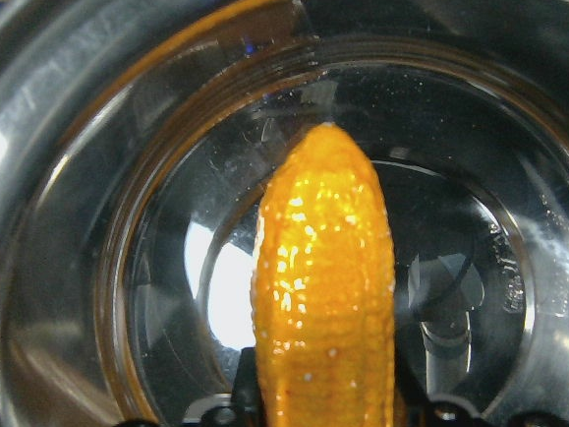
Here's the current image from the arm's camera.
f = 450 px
**The surface at column 441, row 397 nearer to the lens than the surface at column 119, row 32?
a: No
b: Yes**
a

**Check which of the surface at column 363, row 170 and the surface at column 394, row 173 is farther from the camera.
a: the surface at column 394, row 173
b: the surface at column 363, row 170**
a

**When you look at this photo, can you tell me which of the two, the surface at column 542, row 392 or the surface at column 64, row 364, is positioned farther away from the camera that took it?
a: the surface at column 542, row 392
b: the surface at column 64, row 364**
a

**How far does the camera sit from the surface at column 326, row 108?
a: 16.5 centimetres
b: 8.4 centimetres**
a

**How far are the surface at column 542, row 392 and the surface at column 64, row 364 from each other?
a: 5.5 centimetres
b: 32.1 centimetres
c: 17.8 centimetres
d: 9.9 centimetres**
c

**How far apart are the surface at column 394, row 173 and the surface at column 326, row 108 in real space, point to point?
a: 4.0 centimetres
b: 8.1 centimetres**
a

